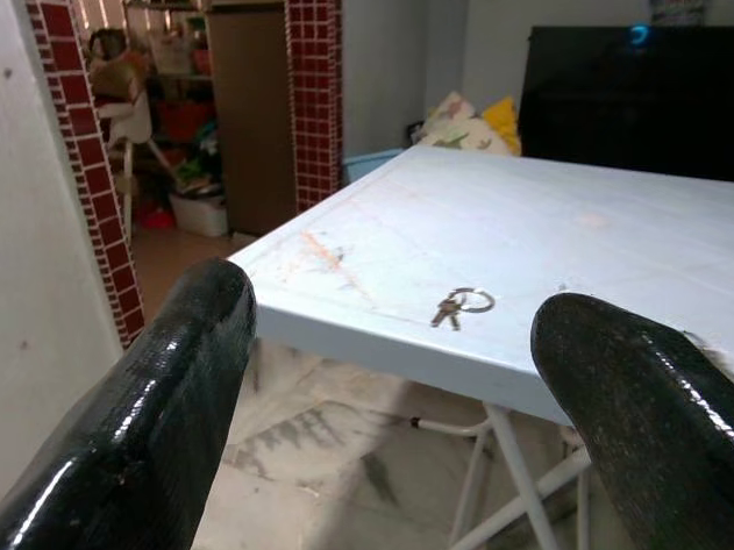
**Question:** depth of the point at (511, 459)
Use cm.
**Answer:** roughly 62.5 cm

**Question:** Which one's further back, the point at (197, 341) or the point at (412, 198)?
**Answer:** the point at (412, 198)

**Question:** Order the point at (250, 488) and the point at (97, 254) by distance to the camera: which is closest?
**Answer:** the point at (97, 254)

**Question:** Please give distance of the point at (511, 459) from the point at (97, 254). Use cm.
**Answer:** roughly 77.8 cm

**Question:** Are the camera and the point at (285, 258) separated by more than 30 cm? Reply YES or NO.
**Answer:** YES

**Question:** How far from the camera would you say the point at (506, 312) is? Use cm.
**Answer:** roughly 43.2 cm

